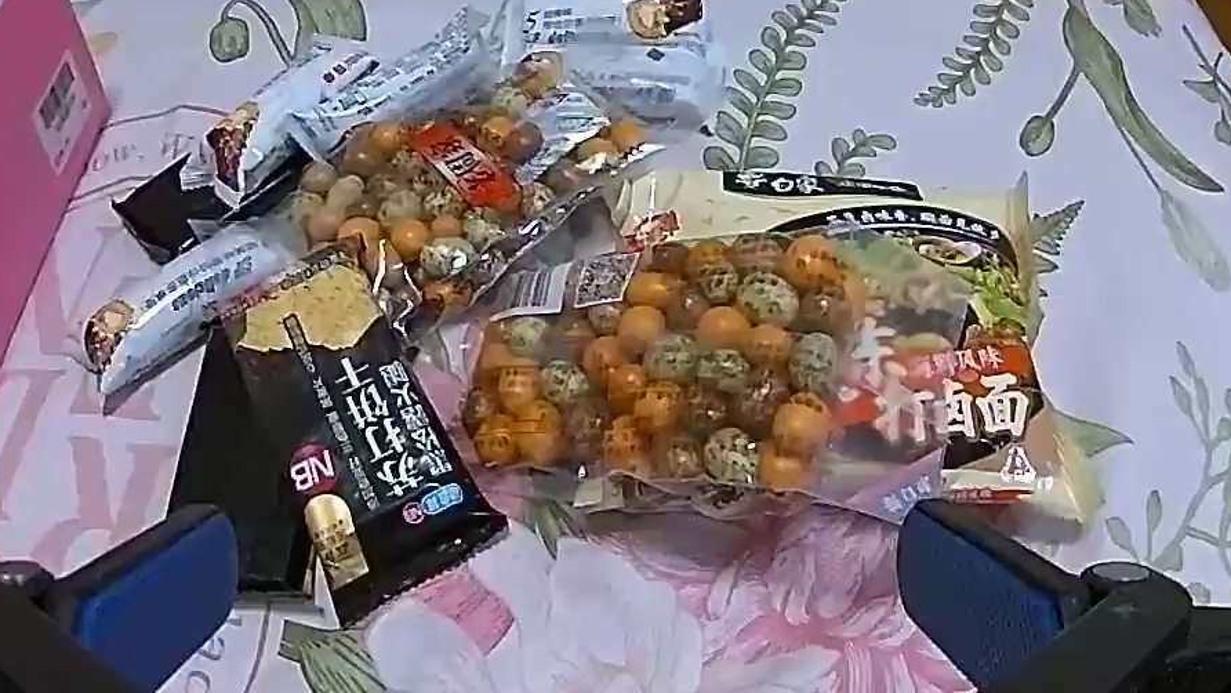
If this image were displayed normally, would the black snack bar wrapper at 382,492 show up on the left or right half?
Left.
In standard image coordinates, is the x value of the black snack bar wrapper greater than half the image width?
No.
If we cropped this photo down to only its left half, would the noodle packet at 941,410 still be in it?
No.
